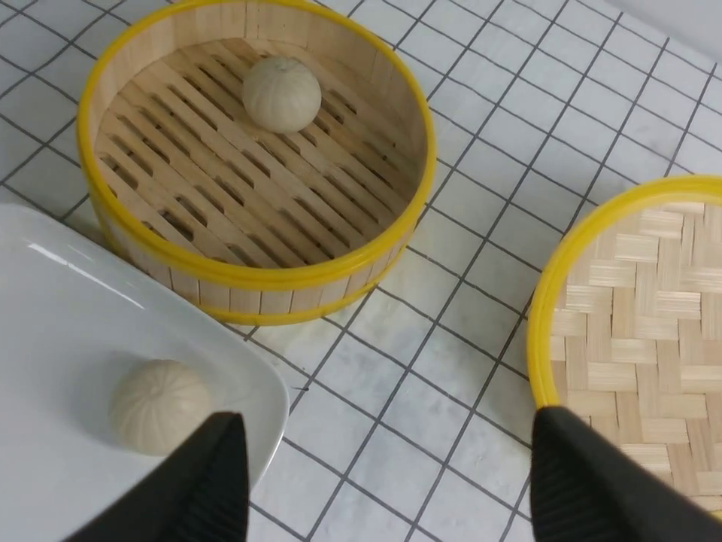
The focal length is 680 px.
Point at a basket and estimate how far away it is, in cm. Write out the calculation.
Pixel: (259, 217)
Edges: (82, 162), (434, 162)
Size in the image = 434 - 82 = 352 px
Actual size ~ 21.2 cm
Distance from the camera = focal length * actual size / size in the image = 680 * 21.2 / 352 = 41.0 cm
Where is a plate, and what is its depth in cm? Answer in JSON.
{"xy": [19, 318], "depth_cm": 40.5}
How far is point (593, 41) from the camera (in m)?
0.59
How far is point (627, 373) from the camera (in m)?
0.43
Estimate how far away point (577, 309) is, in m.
0.43
